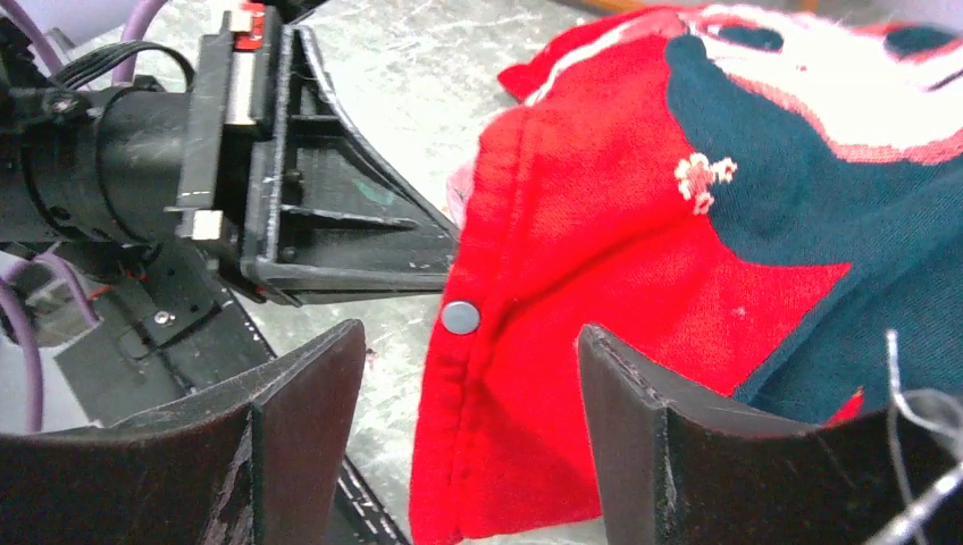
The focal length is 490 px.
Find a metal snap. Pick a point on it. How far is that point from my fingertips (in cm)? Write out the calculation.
Where the fingertips would meet: at (471, 332), depth ~ 14.9 cm
Metal snap: at (460, 317), depth ~ 18.1 cm
Ahead = object depth - fingertip depth = 18.1 - 14.9 = 3.2 cm
Right of the fingertips ~ -0.5 cm
Down from the fingertips ~ -0.1 cm
Straight-line distance = sqrt(ahead**2 + right**2 + down**2) = sqrt(3.2**2 + (-0.5)**2 + (-0.1)**2) = 3.2 cm
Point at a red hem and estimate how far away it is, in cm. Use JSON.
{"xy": [444, 432], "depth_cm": 19.9}
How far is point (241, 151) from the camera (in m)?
0.173
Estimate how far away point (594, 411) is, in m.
0.121
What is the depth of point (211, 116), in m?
0.162
